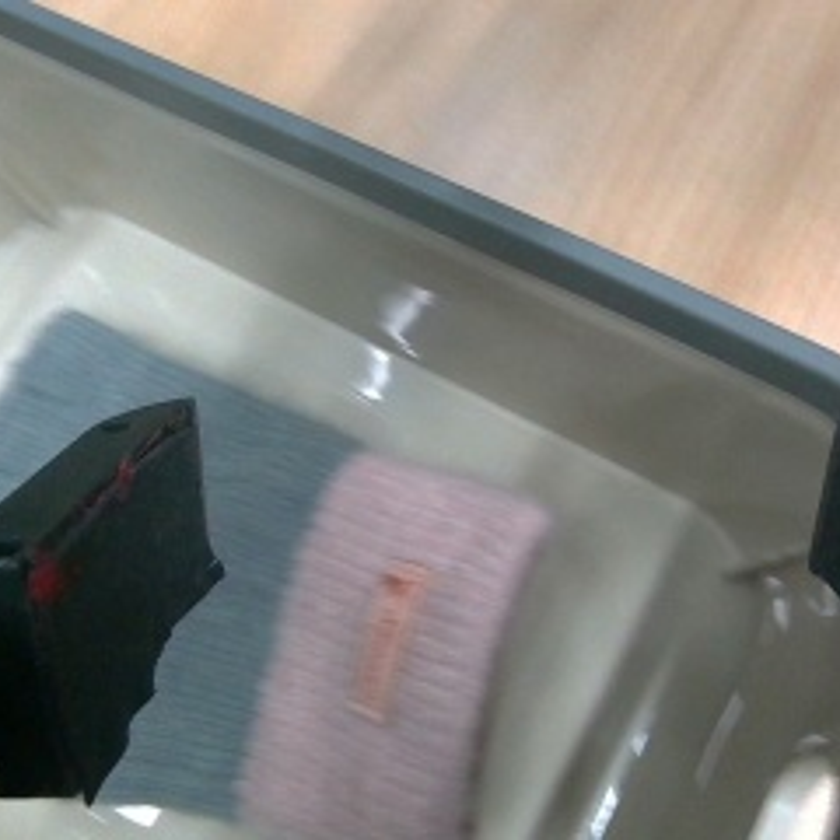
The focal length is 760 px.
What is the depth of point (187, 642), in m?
0.203
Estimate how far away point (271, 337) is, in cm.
22.9
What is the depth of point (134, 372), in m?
0.232
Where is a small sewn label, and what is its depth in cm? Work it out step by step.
Pixel: (407, 575)
Opposite edges: (364, 710), (409, 563)
Size in pixels = sqrt((409 - 364)**2 + (710 - 563)**2) = 154 px
Real size ~ 3.8 cm
Depth = focal length * real size / size in pixels = 760 * 3.8 / 154 = 18.8 cm
